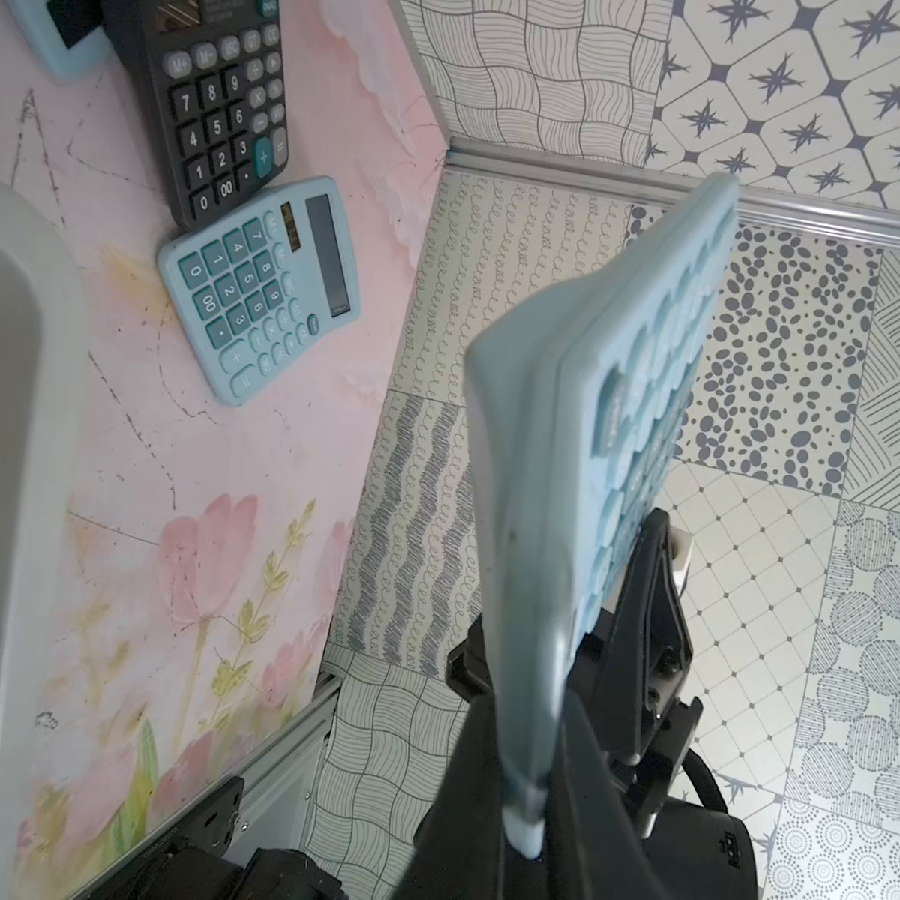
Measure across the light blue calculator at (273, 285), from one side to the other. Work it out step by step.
Physical size ≈ 11.3 cm
Edge pixels: (231, 212), (308, 346)
Size in the image = √((308 - 231)² + (346 - 212)²) = 155 px
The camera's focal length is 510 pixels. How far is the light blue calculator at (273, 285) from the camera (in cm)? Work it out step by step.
Depth = focal length × physical size / size in the image = 510 × 11.3 / 155 = 37.2 cm
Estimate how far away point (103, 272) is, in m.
0.274
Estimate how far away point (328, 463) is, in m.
0.558
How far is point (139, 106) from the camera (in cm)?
27.2
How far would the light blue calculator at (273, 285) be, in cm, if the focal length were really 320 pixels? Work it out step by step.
Depth = focal length × physical size / size in the image = 320 × 11.3 / 155 = 23.3 cm
